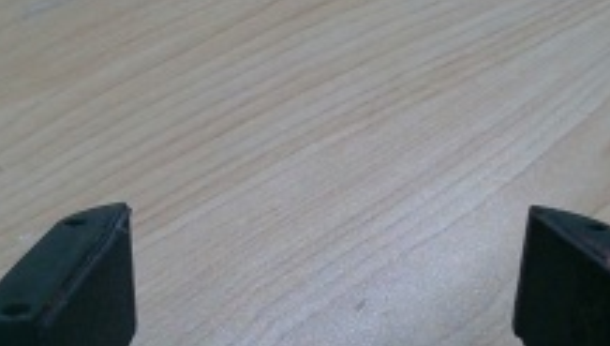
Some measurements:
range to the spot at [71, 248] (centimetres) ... 8
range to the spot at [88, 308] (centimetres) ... 8
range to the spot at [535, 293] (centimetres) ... 10
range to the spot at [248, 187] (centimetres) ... 17
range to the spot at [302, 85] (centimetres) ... 20
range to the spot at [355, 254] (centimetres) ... 15
